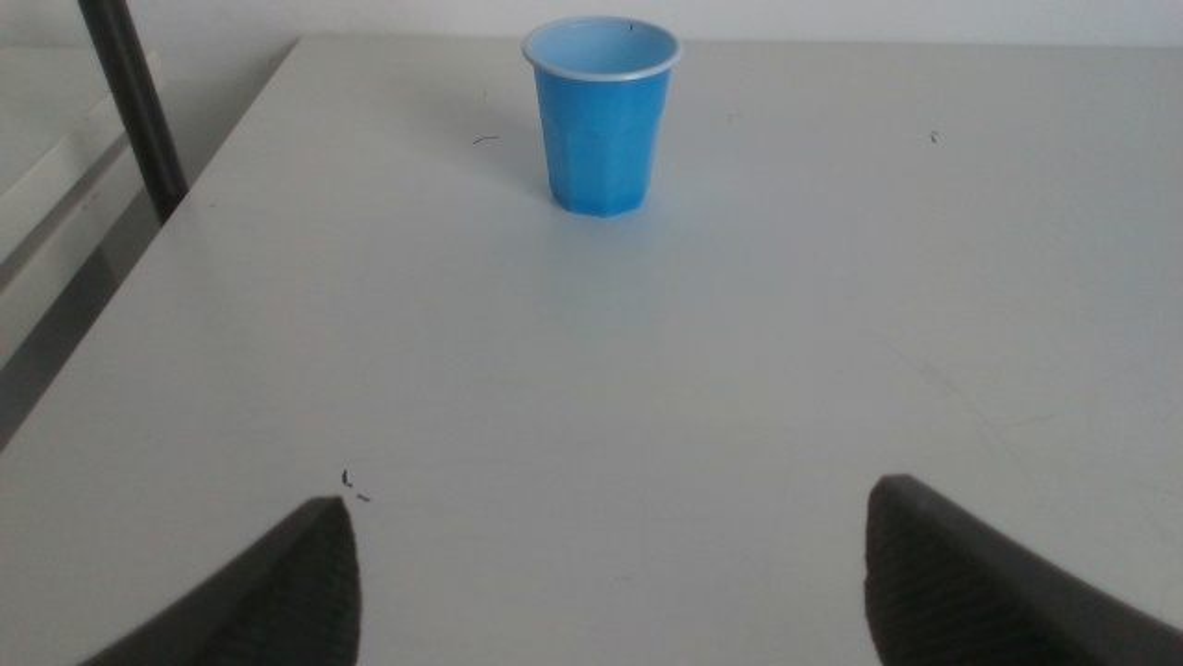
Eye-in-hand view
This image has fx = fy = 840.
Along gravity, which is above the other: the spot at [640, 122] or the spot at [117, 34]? spot at [117, 34]
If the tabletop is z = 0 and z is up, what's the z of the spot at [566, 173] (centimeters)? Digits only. 2.2
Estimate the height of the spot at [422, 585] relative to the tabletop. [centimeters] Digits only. 0.0
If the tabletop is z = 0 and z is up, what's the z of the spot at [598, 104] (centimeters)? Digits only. 6.4
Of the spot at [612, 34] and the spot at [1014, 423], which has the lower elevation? spot at [1014, 423]
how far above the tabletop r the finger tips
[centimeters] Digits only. 11.7
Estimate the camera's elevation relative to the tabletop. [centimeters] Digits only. 21.5
